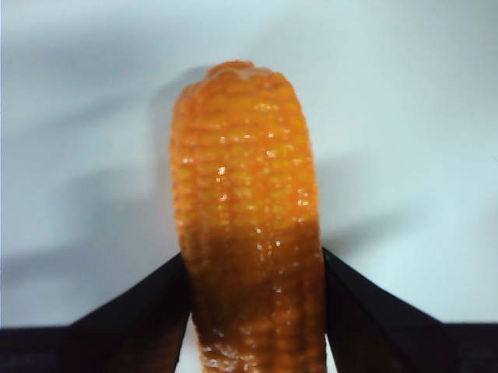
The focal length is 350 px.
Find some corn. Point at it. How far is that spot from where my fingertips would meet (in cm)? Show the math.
Where the fingertips would meet: pixel (254, 258), depth ≈ 13.3 cm
Corn: pixel (247, 210), depth ≈ 10.0 cm
Forward = object depth - fingertip depth = 10.0 - 13.3 = -3.3 cm
Right of the fingertips ≈ -0.2 cm
Down from the fingertips ≈ -2.0 cm
Total distance = √(forward² + right² + down²) = √((-3.3)² + (-0.2)² + (-2.0)²) = 3.9 cm
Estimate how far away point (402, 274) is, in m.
0.166
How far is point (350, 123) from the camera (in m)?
0.165
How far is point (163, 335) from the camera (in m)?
0.095
